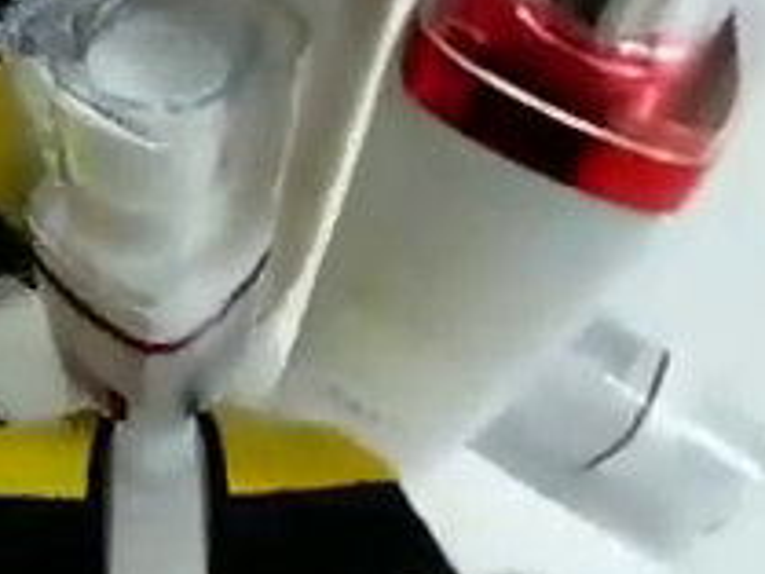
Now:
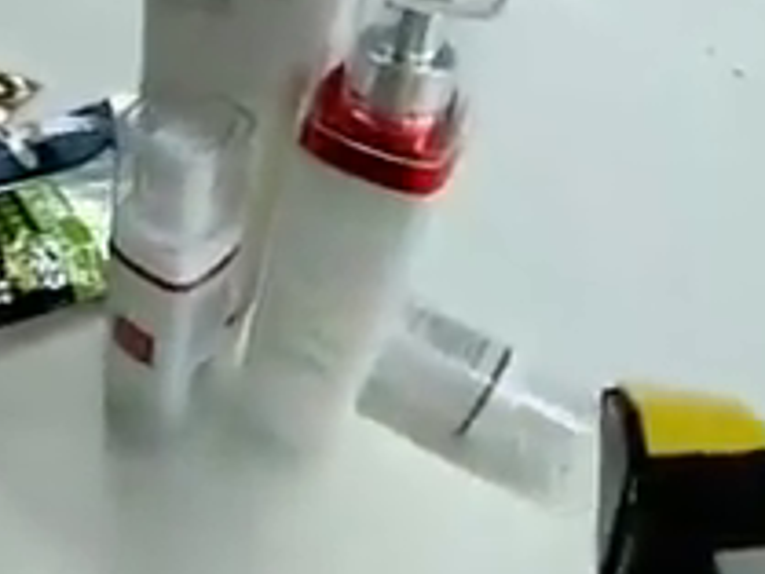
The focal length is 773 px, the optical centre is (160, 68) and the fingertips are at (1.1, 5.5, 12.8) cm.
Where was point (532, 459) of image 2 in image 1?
[679, 511]
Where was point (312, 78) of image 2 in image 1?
out of view
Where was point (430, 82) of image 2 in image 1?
out of view
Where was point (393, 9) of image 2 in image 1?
out of view
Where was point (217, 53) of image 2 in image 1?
out of view
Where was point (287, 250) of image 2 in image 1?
[360, 266]
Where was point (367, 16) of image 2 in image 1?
out of view
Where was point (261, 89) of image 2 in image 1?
out of view
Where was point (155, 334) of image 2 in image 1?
[125, 396]
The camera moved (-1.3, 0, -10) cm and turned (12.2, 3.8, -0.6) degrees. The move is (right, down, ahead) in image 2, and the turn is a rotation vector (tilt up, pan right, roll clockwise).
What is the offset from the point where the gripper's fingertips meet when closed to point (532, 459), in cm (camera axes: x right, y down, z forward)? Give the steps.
Match in image 1: (679, 511)
Lens distortion: too large to triangulate
Depth by eye ≈ 21.8 cm
Right of the camera ≈ 12.8 cm
Down from the camera ≈ 13.5 cm
From the fingertips = (right, down, depth) - fingertips = (12.8, 13.5, 21.8) - (1.1, 5.5, 12.8) = (11.7, 8.0, 9.0) cm
Would the fingertips close on that exact spot? no
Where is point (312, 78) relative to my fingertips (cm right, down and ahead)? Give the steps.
Match in image 1: out of view, so can't triangulate
Depth by eye ≈ 18.5 cm
Right of the camera = (x - centre x) · depth / focal length = (312 - 160) · 18.5 / 773 = 3.6 cm
Down from the camera = (y - centre y) · depth / focal length = (78 - 68) · 18.5 / 773 = 0.2 cm
From the fingertips = (right, down, depth) - fingertips = (3.6, 0.2, 18.5) - (1.1, 5.5, 12.8) = (2.5, -5.3, 5.7) cm
Would the fingertips close on that exact spot? no
